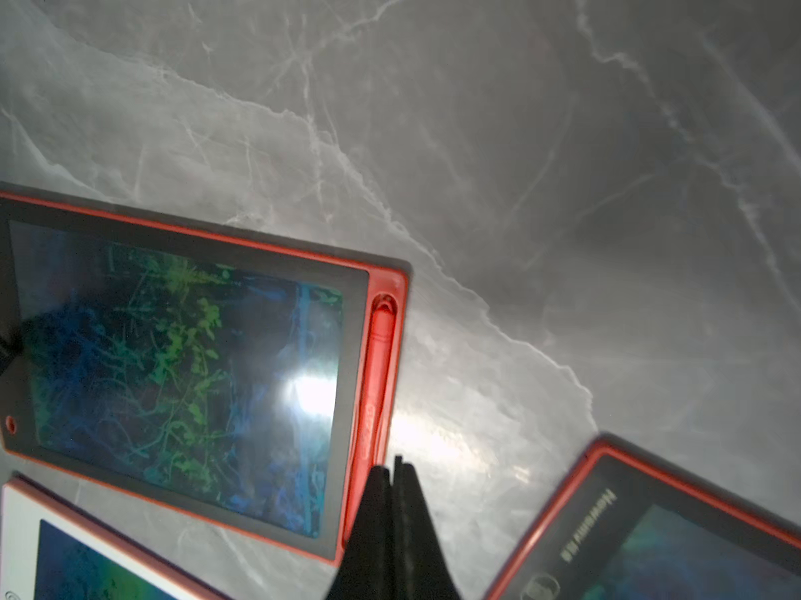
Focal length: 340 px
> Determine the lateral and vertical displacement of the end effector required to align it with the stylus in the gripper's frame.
right 0.003m, then up 0.020m
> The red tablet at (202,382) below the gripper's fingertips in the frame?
no
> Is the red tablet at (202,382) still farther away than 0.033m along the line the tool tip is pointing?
yes
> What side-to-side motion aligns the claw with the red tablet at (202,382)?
left 0.081m
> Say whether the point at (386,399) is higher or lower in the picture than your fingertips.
higher
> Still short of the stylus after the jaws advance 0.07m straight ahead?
no
